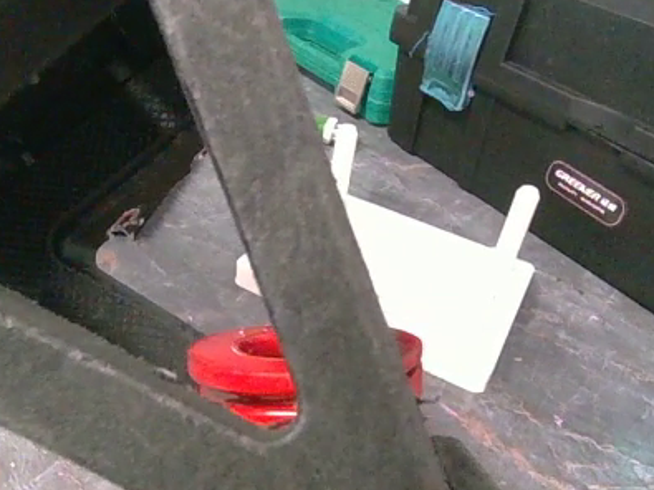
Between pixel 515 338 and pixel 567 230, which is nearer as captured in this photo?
pixel 515 338

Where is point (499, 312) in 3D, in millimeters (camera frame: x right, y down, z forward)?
(100, 39, 381)

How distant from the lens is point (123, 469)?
0.059 meters

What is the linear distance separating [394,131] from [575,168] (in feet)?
0.568

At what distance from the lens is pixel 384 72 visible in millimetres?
569

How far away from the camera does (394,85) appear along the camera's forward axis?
21.25 inches

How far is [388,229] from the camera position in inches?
16.90

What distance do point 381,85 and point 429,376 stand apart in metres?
0.306

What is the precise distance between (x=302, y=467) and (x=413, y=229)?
1.231ft

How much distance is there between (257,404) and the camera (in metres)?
0.078

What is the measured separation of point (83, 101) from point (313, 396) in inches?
2.70

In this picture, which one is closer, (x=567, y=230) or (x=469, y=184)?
(x=567, y=230)

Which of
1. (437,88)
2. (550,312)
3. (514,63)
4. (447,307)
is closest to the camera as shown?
(447,307)

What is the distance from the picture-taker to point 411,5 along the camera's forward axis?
496 millimetres

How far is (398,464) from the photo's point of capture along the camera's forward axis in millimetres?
66

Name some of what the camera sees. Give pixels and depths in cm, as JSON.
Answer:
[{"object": "white fixture", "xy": [429, 273], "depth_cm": 39.9}]

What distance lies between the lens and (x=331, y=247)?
0.203 feet

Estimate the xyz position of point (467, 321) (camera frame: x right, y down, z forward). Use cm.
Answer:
(7.9, 4.4, 36.9)
